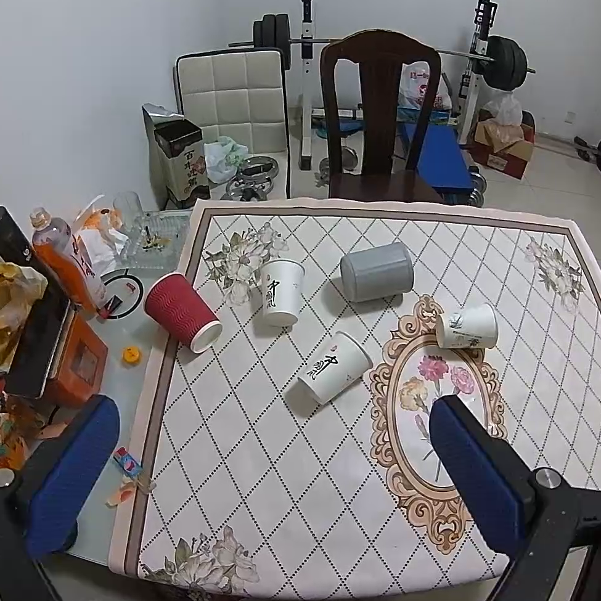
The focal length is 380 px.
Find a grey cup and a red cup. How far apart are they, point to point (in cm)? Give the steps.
Grey cup: pixel (377, 273), depth ≈ 57.4 cm
Red cup: pixel (182, 310), depth ≈ 56.1 cm
Difference across the image ≈ 30.4 cm
Depth difference = 57.4 - 56.1 = 1.3 cm
Straight-line distance = sqrt(difference across the image^2 + depth difference^2) = sqrt(30.4^2 + 1.3^2) = 30.4 cm
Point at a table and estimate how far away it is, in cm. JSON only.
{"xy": [577, 422], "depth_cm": 45.0}
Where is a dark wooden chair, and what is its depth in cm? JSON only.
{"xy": [377, 116], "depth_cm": 120.4}
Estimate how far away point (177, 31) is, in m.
1.221
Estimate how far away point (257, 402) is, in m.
0.539
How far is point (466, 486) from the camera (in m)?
0.085
